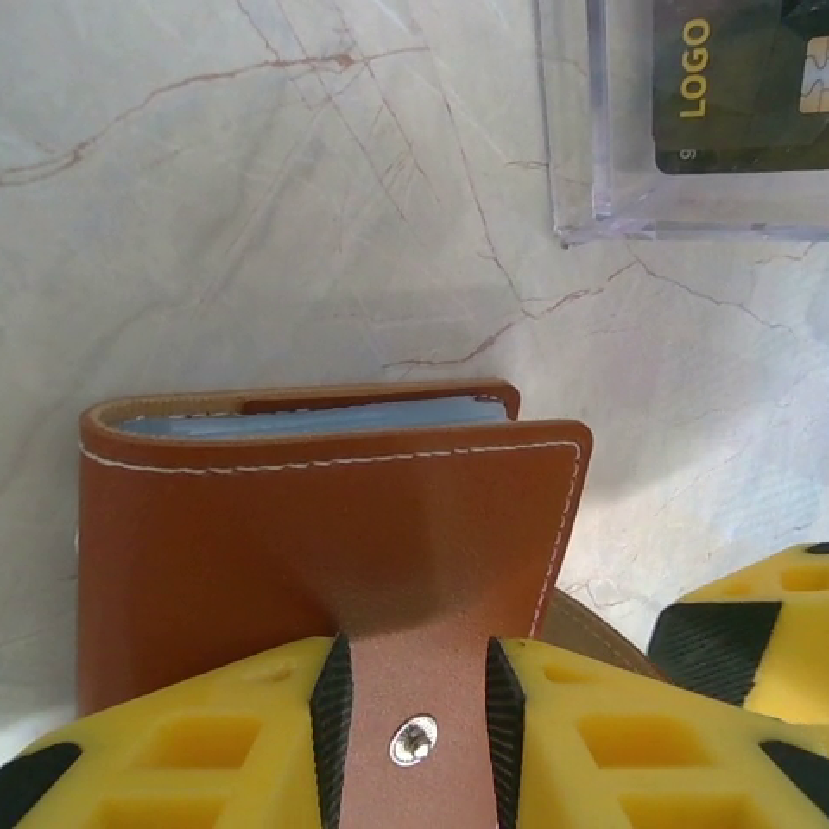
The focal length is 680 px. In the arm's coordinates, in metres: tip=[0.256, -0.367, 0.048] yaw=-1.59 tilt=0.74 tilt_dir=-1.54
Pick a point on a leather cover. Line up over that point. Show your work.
Leather cover: at (413, 543)
Where the gripper would land: (385, 646)
Error right in the picture ≈ 0.005 m
Error up in the picture ≈ 0.015 m
Picture right, in the arm's axes = (cos(yaw), sin(yaw)) = (cos(-1.59), sin(-1.59)) = (-0.019, -1.000)
Picture up, in the arm's axes = (-sin(yaw), cos(yaw)) = (1.000, -0.019)
Move = error right × picture right + error up × picture up = 0.005 × (-0.019, -1.000) + 0.015 × (1.000, -0.019) = (0.015, -0.005) m
Target = tip + move = (0.256, -0.367) + (0.015, -0.005) = (0.271, -0.372) m
Distance to move = √(0.015² + (-0.005)²) = 0.016 m
Lined up already (within 0.02 m)? 0.016 < 0.02, so yes
